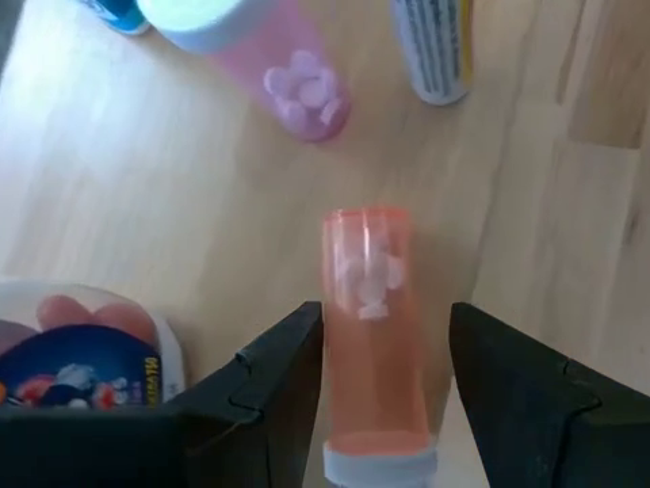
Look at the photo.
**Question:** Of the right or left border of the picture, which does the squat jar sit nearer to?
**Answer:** left

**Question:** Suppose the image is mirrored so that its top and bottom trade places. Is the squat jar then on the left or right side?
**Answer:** left

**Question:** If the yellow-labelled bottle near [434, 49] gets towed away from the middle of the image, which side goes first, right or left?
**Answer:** right

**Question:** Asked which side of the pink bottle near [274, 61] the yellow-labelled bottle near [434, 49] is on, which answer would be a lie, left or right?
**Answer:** left

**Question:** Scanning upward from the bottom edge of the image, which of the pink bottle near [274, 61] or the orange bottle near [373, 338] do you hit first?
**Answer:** the orange bottle

